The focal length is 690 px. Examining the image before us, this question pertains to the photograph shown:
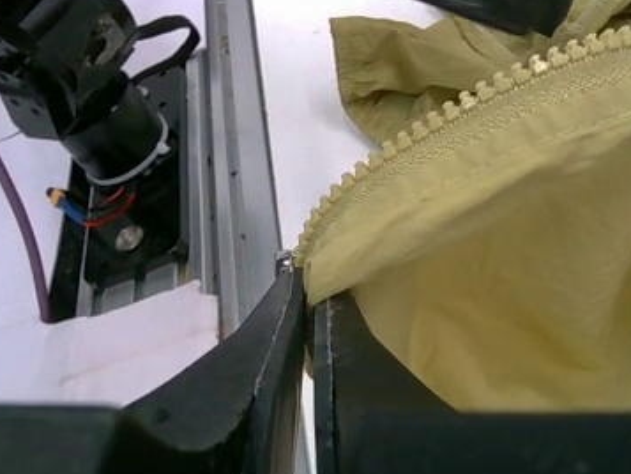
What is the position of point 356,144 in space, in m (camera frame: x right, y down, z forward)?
(0.026, -0.058, 0.429)

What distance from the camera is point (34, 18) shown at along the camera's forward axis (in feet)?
1.236

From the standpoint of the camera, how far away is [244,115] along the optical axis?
0.504 metres

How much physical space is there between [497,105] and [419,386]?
56mm

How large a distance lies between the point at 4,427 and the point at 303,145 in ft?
1.375

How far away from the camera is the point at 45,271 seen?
0.474 metres

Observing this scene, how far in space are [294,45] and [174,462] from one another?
0.506 metres

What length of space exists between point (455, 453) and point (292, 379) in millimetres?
58

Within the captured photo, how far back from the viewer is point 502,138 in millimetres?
120

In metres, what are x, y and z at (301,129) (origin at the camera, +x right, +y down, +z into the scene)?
(-0.009, -0.071, 0.457)

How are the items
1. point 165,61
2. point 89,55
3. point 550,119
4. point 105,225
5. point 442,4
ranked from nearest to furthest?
1. point 550,119
2. point 442,4
3. point 89,55
4. point 105,225
5. point 165,61

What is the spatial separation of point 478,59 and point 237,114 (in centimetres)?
19.3

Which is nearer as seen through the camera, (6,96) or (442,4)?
(442,4)

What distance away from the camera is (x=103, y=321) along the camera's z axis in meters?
0.423

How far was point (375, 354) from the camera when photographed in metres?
0.100

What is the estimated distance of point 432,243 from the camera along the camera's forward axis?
0.126 meters

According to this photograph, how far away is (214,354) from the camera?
0.100 meters

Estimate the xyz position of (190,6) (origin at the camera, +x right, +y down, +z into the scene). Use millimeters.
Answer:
(-112, -206, 616)

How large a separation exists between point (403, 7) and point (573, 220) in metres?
0.385

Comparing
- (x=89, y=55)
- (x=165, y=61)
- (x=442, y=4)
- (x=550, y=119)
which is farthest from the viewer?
(x=165, y=61)

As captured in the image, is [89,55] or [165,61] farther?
[165,61]

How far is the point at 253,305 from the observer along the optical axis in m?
0.391

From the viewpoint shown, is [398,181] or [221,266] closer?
[398,181]
